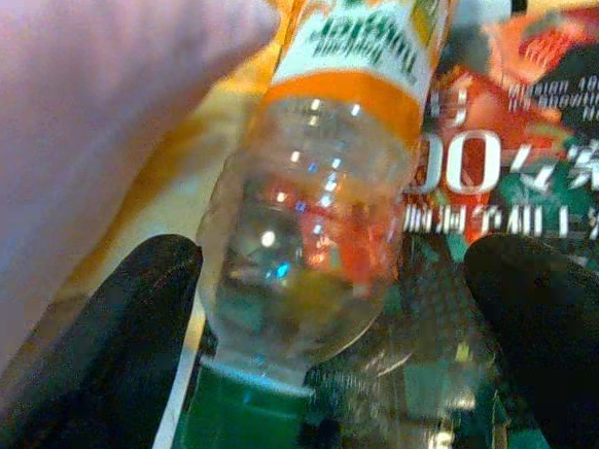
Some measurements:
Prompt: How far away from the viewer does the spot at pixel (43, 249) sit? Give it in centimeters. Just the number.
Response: 11

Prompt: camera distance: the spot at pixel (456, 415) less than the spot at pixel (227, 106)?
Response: Yes

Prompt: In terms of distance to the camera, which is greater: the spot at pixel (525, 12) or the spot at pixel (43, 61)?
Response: spot at pixel (525, 12)

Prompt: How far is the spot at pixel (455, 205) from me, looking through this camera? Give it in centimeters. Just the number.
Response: 13

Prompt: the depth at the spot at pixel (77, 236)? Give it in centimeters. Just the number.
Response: 12

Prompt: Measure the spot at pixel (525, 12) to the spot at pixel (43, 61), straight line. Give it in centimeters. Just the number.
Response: 16

